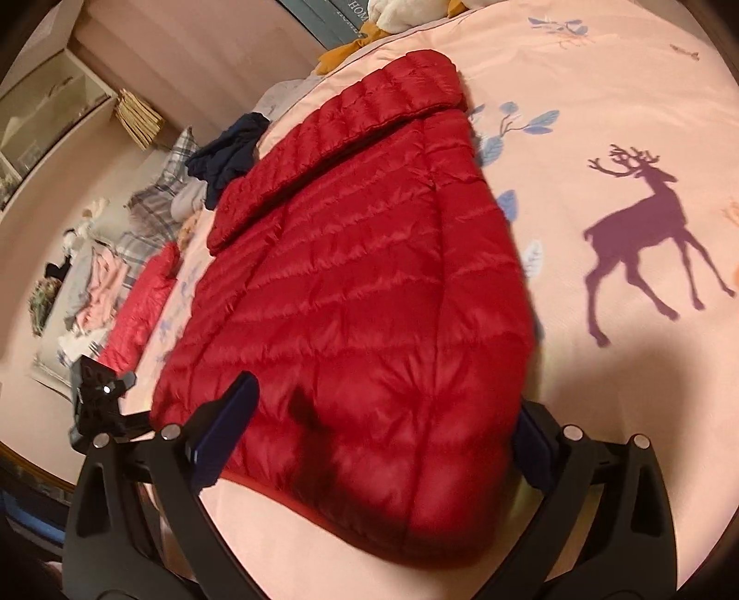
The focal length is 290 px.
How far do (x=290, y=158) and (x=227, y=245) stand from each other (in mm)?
156

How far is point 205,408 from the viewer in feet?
0.26

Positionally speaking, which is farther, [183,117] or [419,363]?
[183,117]

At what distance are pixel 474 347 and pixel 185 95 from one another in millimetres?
1839

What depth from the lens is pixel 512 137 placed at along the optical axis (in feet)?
0.55

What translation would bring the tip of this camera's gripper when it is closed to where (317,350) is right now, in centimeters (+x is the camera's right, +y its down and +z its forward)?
(-2.7, -0.9, 0.6)

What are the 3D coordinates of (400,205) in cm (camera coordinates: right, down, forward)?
(1.9, -5.4, 17.0)

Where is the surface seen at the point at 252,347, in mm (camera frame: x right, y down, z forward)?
(-75, 35, 167)

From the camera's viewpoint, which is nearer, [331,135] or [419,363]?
[419,363]

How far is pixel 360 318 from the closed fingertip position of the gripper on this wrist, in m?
0.03

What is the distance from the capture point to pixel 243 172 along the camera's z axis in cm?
66.8

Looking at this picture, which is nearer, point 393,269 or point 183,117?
point 393,269

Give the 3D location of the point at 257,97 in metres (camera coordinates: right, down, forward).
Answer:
(-0.599, -1.042, 1.158)

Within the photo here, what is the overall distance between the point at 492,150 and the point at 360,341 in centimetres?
16.3

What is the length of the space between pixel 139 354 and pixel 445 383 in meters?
0.80

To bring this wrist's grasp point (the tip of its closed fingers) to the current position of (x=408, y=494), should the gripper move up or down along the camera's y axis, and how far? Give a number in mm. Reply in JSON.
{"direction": "down", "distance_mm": 31}

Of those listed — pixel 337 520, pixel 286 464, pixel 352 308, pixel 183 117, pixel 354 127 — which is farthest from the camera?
pixel 183 117

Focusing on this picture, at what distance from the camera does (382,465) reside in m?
0.09

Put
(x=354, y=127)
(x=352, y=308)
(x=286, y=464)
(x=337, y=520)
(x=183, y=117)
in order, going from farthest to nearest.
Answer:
(x=183, y=117) → (x=354, y=127) → (x=352, y=308) → (x=286, y=464) → (x=337, y=520)

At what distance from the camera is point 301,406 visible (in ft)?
0.40

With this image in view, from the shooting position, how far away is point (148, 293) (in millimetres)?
604

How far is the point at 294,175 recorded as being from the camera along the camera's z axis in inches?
10.94

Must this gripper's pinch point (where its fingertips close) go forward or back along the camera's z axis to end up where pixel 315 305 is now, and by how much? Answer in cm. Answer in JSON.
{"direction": "forward", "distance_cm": 2.8}

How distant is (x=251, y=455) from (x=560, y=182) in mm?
224

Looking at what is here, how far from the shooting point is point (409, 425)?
0.09 meters

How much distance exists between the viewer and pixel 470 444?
0.254 ft

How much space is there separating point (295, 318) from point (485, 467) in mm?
126
